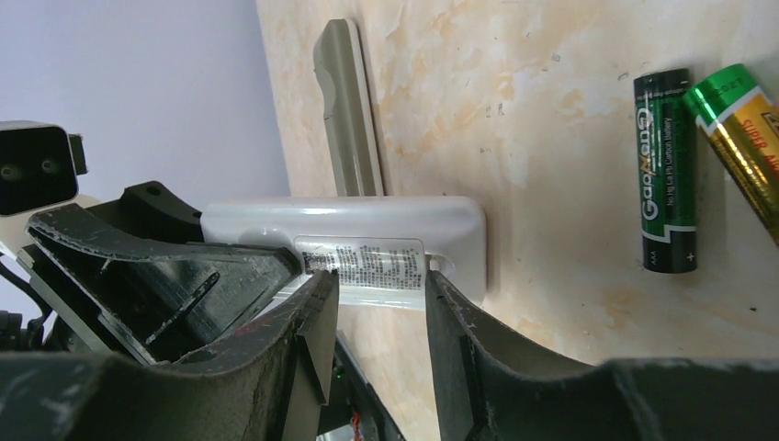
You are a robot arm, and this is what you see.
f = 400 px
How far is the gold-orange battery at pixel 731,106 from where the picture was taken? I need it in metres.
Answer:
0.069
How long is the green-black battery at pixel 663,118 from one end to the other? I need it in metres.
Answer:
0.042
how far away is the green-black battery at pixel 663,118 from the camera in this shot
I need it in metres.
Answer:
0.080
